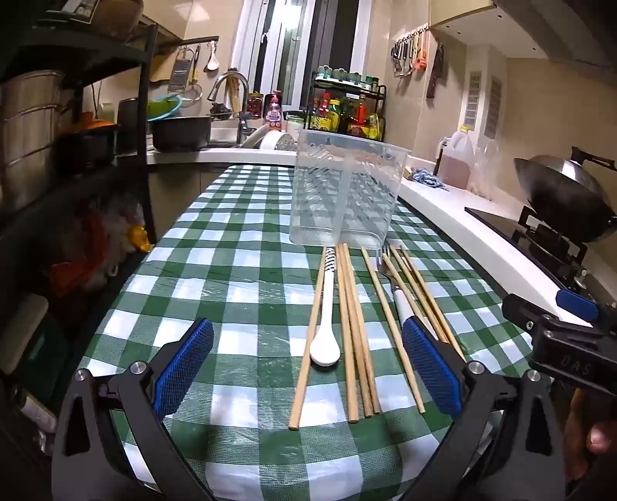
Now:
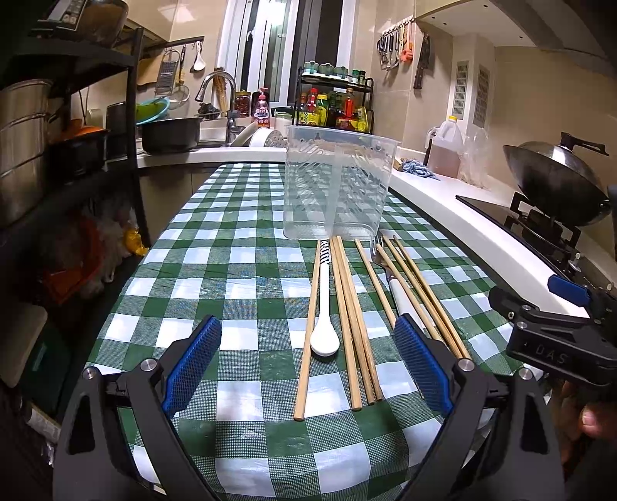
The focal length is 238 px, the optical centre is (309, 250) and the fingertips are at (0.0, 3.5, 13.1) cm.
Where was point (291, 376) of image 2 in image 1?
[288, 384]
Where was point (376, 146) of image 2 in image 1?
[386, 154]
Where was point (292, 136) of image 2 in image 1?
[303, 140]
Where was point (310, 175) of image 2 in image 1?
[319, 181]
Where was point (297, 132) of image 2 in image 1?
[308, 136]
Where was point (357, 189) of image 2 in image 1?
[365, 196]
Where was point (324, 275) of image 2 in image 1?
[328, 283]
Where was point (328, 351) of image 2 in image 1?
[328, 361]
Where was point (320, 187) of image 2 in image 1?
[328, 193]
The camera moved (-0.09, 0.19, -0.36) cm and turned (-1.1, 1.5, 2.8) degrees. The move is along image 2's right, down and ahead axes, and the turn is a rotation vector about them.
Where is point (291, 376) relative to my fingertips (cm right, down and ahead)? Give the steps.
In image 1: (288, 384)
Lens distortion: too large to triangulate
Depth ≈ 15.6 cm
Right of the camera ≈ -1.3 cm
Down from the camera ≈ 9.2 cm
From the fingertips = (right, down, depth) − fingertips = (-1.3, 9.2, 15.6) − (0.0, 3.5, 13.1) = (-1.3, 5.7, 2.5) cm
Would the fingertips close on that exact spot? no
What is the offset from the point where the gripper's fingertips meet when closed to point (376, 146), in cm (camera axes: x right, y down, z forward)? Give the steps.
In image 1: (386, 154)
Lens distortion: too large to triangulate
Depth ≈ 28.0 cm
Right of the camera ≈ 8.7 cm
Down from the camera ≈ -13.6 cm
From the fingertips = (right, down, depth) − fingertips = (8.7, -13.6, 28.0) − (0.0, 3.5, 13.1) = (8.7, -17.1, 14.9) cm
Would the fingertips close on that exact spot? no
